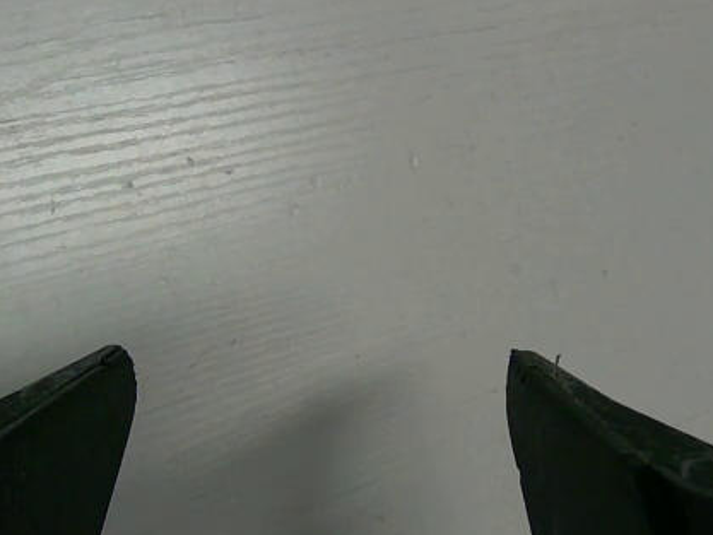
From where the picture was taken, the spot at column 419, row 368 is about 225 millimeters away.
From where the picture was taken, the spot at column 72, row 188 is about 183 millimeters away.
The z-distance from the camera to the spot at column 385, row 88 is 221 millimeters.
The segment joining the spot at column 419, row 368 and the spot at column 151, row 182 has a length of 105 millimeters.
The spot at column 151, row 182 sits 192 millimeters from the camera.
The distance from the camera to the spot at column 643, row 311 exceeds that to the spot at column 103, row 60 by 78 millimeters.
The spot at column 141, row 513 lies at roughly 190 millimeters from the camera.
